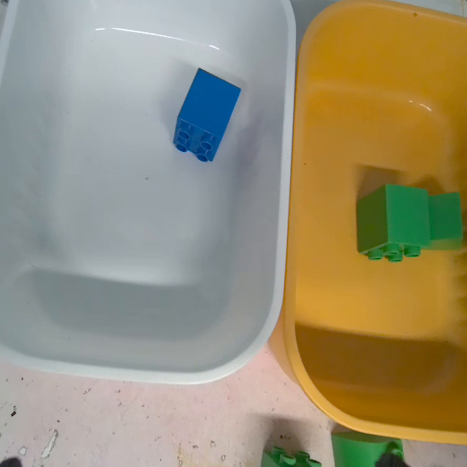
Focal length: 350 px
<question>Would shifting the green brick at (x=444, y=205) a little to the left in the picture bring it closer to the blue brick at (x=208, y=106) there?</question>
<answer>Yes.</answer>
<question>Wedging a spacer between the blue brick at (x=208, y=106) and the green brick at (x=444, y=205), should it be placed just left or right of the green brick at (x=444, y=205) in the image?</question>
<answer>Left.</answer>
